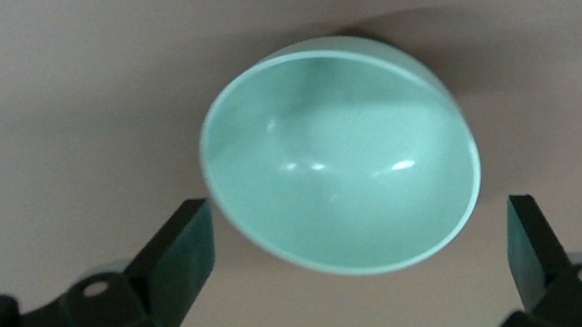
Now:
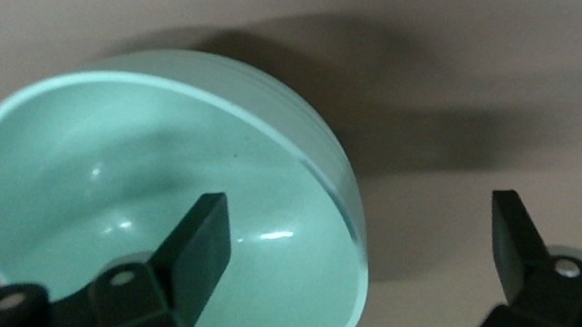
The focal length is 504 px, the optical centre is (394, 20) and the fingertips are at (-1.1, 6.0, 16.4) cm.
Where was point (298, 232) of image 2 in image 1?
[417, 161]
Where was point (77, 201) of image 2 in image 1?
[261, 147]
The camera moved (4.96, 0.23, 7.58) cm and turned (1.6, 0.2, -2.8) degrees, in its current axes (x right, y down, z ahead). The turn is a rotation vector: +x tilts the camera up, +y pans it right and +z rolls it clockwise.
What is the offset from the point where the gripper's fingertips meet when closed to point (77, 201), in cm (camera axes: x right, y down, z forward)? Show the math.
In image 1: (261, 147)
Lens distortion: small
Without the rotation = (261, 147) rotated by (-1.6, -0.2, 2.8) degrees = (252, 155)
Disparity in x = 252 - 77 = 175 px
Pixels from centre = 252 - 394 = -142 px
Depth = (focal length × move right - pixels from centre × move ahead) / disparity = (504 × 4.96 - (-142) × 7.58) / 175 = (2499.84 - (-1076.36)) / 175 = 3576.2 / 175 = 20.4 cm
Right of the camera ≈ -13.0 cm
Down from the camera ≈ 7.5 cm
From the fingertips = (right, down, depth) - fingertips = (-13.0, 7.5, 20.4) - (-1.1, 6.0, 16.4) = (-11.9, 1.5, 4.0) cm
Would the fingertips close on that exact spot? no
